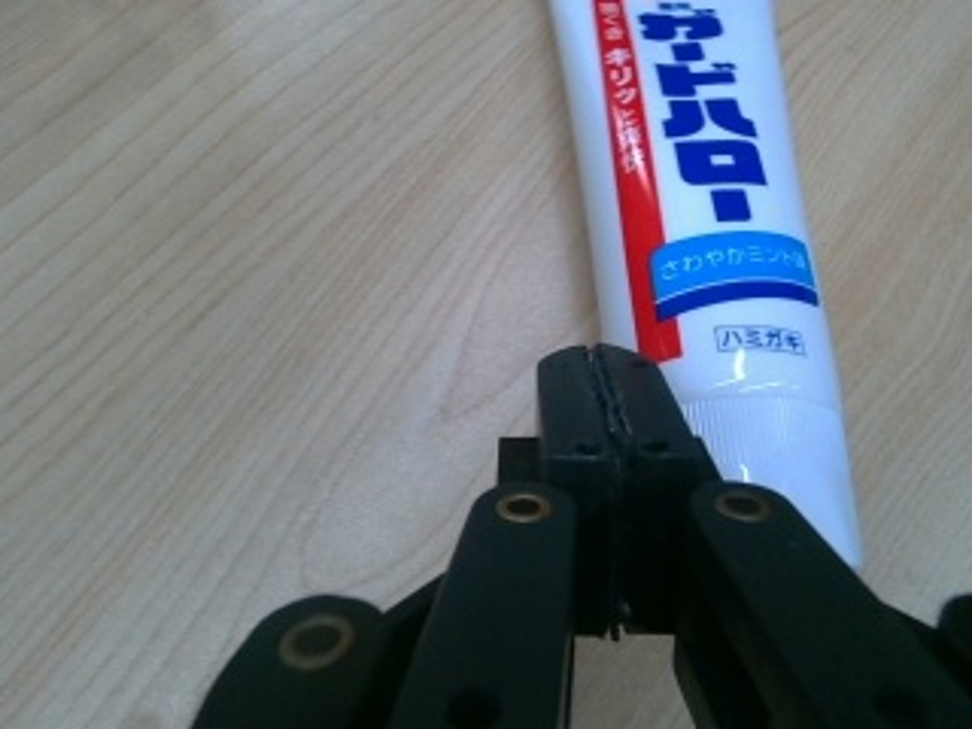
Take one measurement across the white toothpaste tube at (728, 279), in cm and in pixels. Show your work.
Real size ≈ 3.9 cm
Opposite edges: (600, 300), (813, 266)
Size in pixels = √((813 - 600)² + (300 - 266)²) = 216 px
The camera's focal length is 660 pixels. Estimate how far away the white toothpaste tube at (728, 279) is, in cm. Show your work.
Distance from the camera = focal length · real size / size in pixels = 660 · 3.9 / 216 = 11.9 cm
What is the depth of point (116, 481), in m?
0.128
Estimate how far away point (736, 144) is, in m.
0.127
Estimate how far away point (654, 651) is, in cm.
12.2
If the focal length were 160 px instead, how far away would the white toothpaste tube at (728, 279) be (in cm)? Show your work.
Distance from the camera = focal length · real size / size in pixels = 160 · 3.9 / 216 = 2.9 cm
